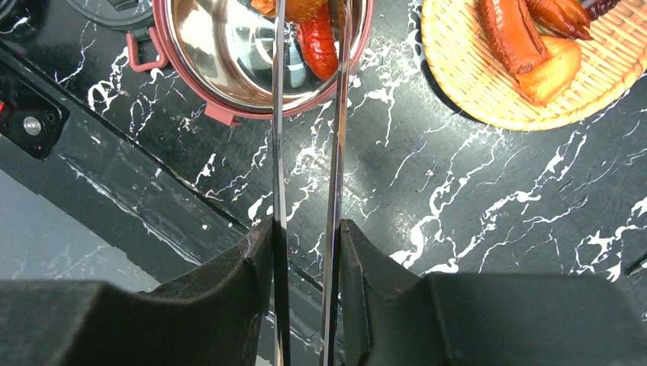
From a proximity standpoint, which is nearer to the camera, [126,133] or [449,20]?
[449,20]

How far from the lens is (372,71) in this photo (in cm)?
29.8

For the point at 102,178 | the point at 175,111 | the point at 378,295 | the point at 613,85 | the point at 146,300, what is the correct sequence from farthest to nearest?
the point at 102,178
the point at 175,111
the point at 613,85
the point at 378,295
the point at 146,300

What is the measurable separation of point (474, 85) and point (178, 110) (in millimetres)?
278

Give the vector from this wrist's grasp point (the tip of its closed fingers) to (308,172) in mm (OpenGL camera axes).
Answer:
(-7, 31, -180)

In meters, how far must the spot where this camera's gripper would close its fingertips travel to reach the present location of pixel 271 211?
0.202

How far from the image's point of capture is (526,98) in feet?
0.890

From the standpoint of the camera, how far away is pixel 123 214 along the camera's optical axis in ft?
1.218

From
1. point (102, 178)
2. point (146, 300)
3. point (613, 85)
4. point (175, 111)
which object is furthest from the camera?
point (102, 178)

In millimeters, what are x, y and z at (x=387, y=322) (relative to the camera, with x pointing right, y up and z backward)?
(11, -23, -56)

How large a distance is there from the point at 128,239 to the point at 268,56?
0.261m

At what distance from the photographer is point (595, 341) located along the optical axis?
3.0cm

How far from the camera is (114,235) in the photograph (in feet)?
1.245

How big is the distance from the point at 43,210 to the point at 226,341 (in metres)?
0.435

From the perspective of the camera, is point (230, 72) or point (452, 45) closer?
point (452, 45)

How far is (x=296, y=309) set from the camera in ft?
1.218

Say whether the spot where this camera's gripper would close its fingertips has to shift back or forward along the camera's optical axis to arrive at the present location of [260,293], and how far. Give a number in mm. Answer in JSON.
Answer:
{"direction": "back", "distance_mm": 31}

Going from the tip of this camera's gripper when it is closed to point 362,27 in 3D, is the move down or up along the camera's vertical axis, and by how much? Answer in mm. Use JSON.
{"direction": "up", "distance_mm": 116}

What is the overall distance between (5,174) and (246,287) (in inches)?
17.69

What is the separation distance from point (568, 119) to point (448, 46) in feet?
0.369

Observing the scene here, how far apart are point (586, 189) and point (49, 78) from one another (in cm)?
54.4

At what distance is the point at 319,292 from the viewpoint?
36.2cm

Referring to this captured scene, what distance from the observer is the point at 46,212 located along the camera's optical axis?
1.263 feet

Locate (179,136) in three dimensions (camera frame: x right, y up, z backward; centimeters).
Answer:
(-14.8, 5.2, -33.9)

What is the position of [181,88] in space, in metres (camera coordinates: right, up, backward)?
(-0.142, 0.098, -0.326)

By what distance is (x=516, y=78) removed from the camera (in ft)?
0.889

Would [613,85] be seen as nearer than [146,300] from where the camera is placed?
No
